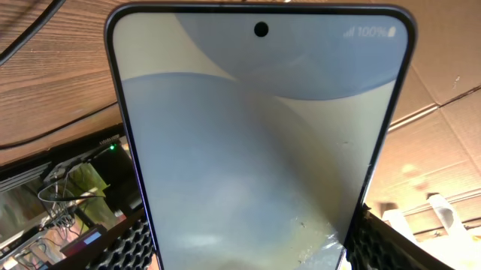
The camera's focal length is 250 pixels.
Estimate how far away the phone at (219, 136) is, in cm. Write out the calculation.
True size ≈ 7.7 cm
Edges: (127, 136), (385, 136)
Size in pixels = 385 − 127 = 258 px
Distance = focal length × true size / size in pixels = 250 × 7.7 / 258 = 7.5 cm
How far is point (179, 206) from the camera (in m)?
0.085
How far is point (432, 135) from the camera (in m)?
0.744
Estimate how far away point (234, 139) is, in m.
0.074
